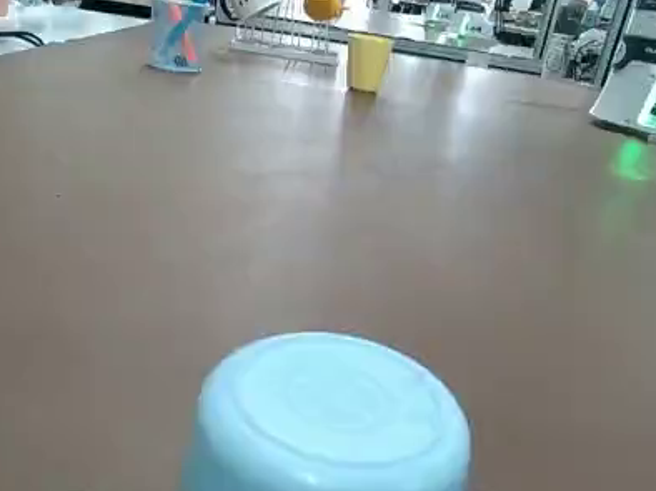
<question>Which is closer to where the photo was taken from, the spot at (515,89) or the spot at (380,148)?</question>
<answer>The spot at (380,148).</answer>
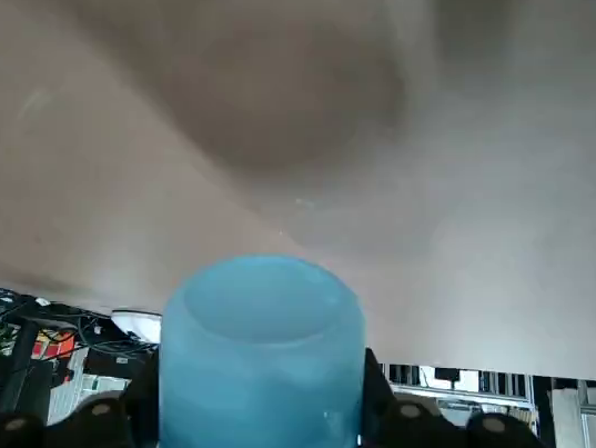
<question>Which is closer to where the photo was taken from, the spot at (70,419) or the spot at (386,209)?</question>
<answer>The spot at (70,419).</answer>
